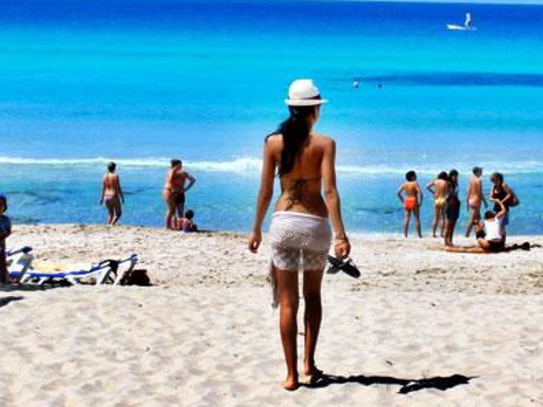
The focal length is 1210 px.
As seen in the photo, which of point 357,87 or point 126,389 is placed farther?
point 357,87

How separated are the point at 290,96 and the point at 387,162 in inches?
927

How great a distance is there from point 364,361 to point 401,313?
157 cm

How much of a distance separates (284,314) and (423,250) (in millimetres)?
10089

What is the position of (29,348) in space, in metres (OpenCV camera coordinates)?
(-1.42, 0.85, 7.33)

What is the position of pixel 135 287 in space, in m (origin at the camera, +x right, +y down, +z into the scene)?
(-1.09, 0.67, 9.89)

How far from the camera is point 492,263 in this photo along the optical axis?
1472cm

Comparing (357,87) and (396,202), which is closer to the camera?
(396,202)

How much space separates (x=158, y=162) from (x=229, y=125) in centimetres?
960

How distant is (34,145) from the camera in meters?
32.9

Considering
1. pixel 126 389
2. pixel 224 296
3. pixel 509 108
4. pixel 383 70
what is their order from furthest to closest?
pixel 383 70, pixel 509 108, pixel 224 296, pixel 126 389

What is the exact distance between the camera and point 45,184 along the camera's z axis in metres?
25.5

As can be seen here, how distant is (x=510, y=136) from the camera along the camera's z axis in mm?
36508

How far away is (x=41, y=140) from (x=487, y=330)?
2761cm

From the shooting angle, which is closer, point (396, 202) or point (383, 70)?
point (396, 202)

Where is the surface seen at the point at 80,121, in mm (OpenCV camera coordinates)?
(-6172, -2680, 39824)

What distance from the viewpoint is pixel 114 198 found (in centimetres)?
1942

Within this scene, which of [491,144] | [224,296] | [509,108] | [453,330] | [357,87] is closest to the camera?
[453,330]

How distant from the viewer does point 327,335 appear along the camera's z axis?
26.1 feet

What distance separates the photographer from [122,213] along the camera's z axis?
21.9 m

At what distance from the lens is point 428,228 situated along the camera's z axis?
20052 mm

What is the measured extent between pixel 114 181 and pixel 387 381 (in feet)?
43.6

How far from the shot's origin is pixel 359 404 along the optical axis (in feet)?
20.4
